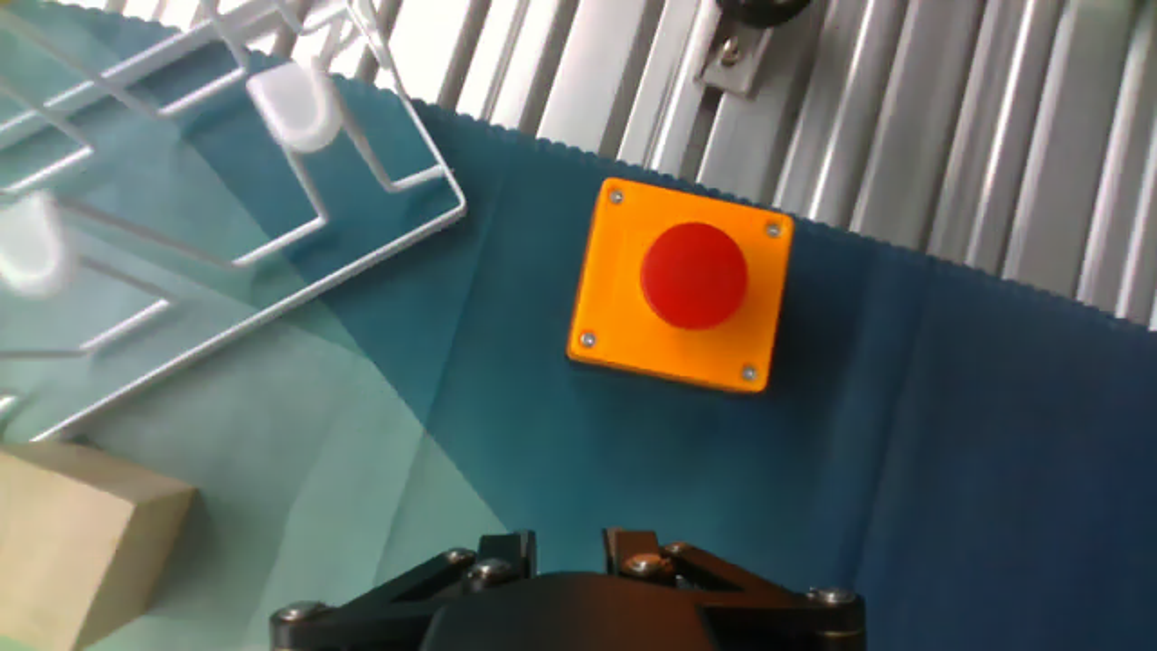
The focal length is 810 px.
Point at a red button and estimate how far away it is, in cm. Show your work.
Position in the image: (693, 263)
Opposite edges: (657, 239), (731, 313)
Span in pixels = √((731 − 657)² + (313 − 239)²) = 105 px
Real span ≈ 3.8 cm
Depth = focal length × real span ÷ span in pixels = 810 × 3.8 ÷ 105 = 29.3 cm
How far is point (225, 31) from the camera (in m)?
0.365
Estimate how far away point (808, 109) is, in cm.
39.4
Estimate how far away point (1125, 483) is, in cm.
38.7
